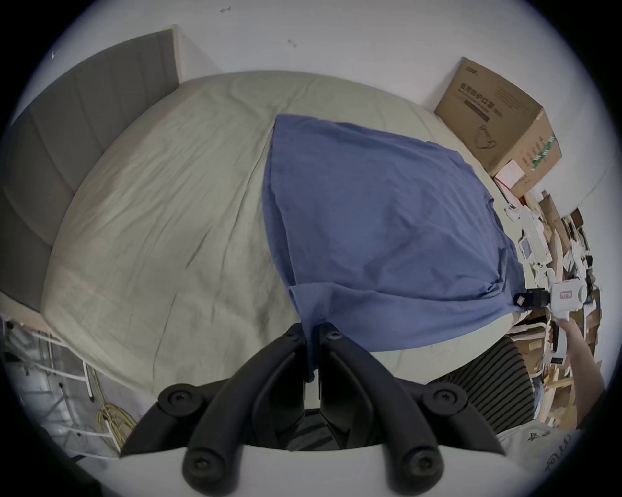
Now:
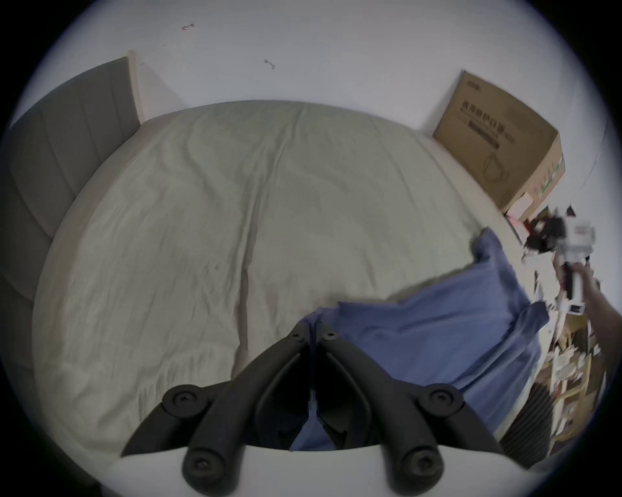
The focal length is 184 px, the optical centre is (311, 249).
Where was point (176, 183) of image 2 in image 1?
[226, 108]
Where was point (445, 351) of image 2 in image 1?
[402, 205]
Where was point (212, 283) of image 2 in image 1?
[250, 141]
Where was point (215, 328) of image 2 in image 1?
[248, 156]
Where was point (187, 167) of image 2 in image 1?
[233, 102]
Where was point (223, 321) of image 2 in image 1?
[253, 154]
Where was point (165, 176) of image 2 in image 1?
[217, 106]
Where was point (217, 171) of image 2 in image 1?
[254, 104]
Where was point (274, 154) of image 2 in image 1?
[292, 99]
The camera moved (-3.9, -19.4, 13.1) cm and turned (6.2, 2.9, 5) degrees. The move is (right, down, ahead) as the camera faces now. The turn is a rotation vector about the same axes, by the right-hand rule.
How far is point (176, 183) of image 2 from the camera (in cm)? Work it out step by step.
Match in image 1: (226, 108)
Lens distortion: too large to triangulate
Estimated depth ~ 24.8 cm
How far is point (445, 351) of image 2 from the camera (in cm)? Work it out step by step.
Match in image 1: (402, 205)
Lens distortion: too large to triangulate
Estimated depth ~ 17.6 cm
